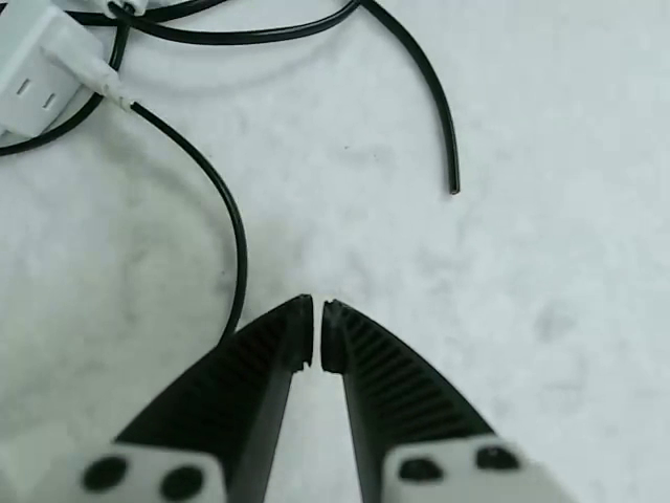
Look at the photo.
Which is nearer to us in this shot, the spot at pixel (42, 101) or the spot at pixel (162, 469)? the spot at pixel (162, 469)
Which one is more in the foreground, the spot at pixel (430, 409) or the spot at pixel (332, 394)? the spot at pixel (430, 409)
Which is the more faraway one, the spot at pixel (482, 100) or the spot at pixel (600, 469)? the spot at pixel (482, 100)
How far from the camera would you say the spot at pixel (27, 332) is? 7.1 inches
